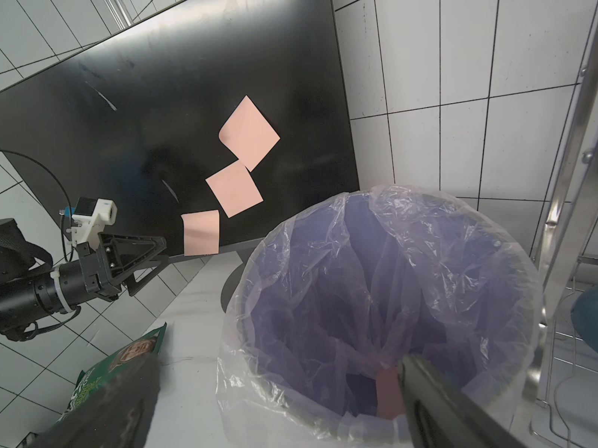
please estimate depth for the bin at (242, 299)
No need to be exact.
26 centimetres
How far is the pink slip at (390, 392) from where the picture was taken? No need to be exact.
34 centimetres
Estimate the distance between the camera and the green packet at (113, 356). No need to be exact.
57 centimetres
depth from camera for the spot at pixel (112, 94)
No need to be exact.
37 centimetres
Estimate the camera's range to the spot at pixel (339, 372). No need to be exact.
35 centimetres
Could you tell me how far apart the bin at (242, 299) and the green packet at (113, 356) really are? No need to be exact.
55 centimetres
